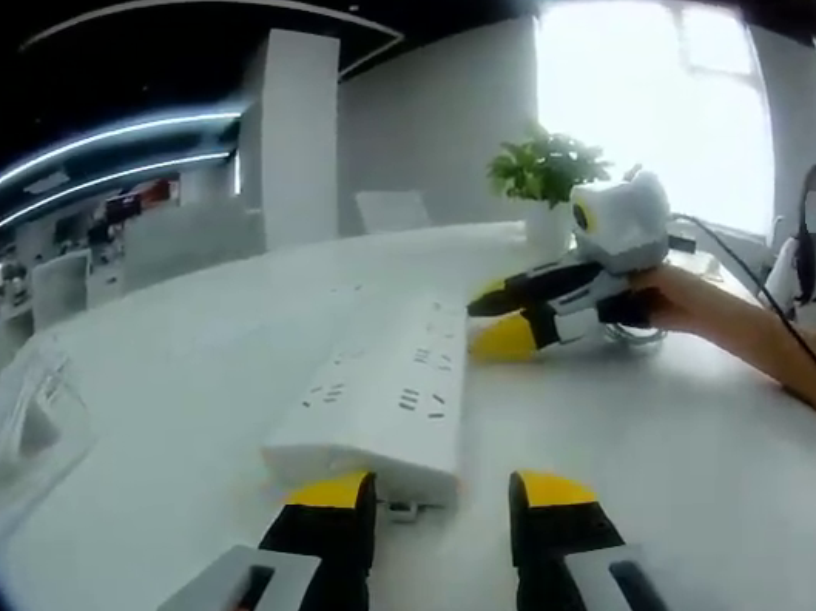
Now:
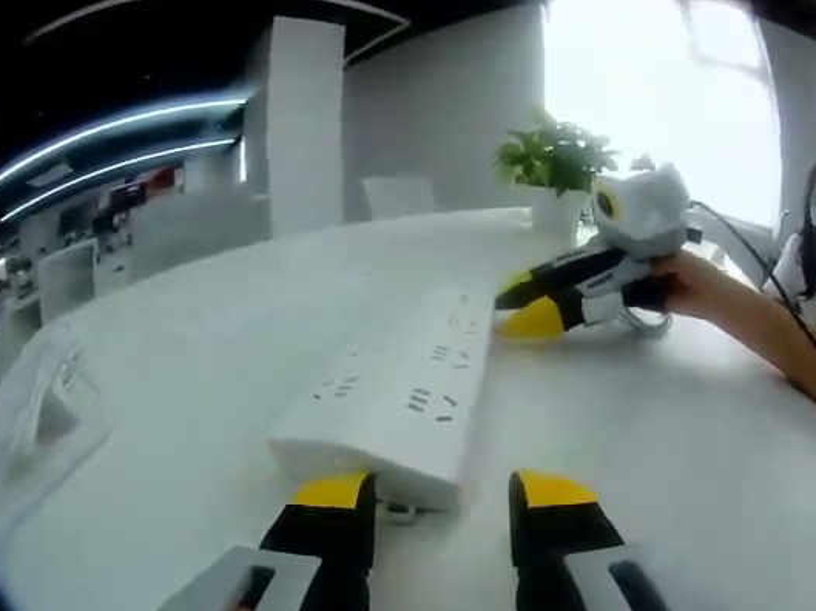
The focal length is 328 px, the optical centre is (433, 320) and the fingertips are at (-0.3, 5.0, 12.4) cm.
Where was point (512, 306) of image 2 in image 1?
[487, 313]
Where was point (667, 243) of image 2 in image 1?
[646, 256]
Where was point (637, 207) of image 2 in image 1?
[614, 219]
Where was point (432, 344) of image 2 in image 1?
[414, 348]
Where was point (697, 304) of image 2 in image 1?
[682, 318]
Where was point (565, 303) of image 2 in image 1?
[537, 320]
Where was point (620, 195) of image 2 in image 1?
[596, 207]
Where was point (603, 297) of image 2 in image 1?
[578, 313]
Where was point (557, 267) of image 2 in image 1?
[532, 277]
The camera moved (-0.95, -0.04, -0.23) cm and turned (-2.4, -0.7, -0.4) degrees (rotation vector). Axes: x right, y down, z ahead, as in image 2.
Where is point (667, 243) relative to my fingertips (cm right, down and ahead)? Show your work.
Match in image 1: (646, 256)
Lens distortion: noticeable, but triangulation still works here
With the camera's turn undone = (646, 256) rotated by (2.4, 0.7, 0.4) degrees = (654, 243)
Parallax in x = 654 − 667 = -13 px
Pixels from centre = 654 − 433 = 221 px
Depth = (focal length × move right − pixels from centre × move ahead) / parallax = (328 × (-0.95) − 221 × (-0.23)) / (-13) = (-311.6 − (-50.83)) / (-13) = -260.77 / (-13) = 20.1 cm
Right of the camera ≈ 18.1 cm
Down from the camera ≈ -6.0 cm
From the fingertips = (right, down, depth) − fingertips = (18.1, -6.0, 20.1) − (-0.3, 5.0, 12.4) = (18.4, -11.0, 7.7) cm
Between the fingers? no
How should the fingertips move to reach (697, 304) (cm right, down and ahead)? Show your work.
Match in image 1: (682, 318)
Lens distortion: too large to triangulate
Depth ≈ 22.1 cm
Right of the camera ≈ 23.7 cm
Down from the camera ≈ -1.4 cm
From the fingertips = (right, down, depth) − fingertips = (23.7, -1.4, 22.1) − (-0.3, 5.0, 12.4) = (24.0, -6.4, 9.7) cm
Between the fingers? no
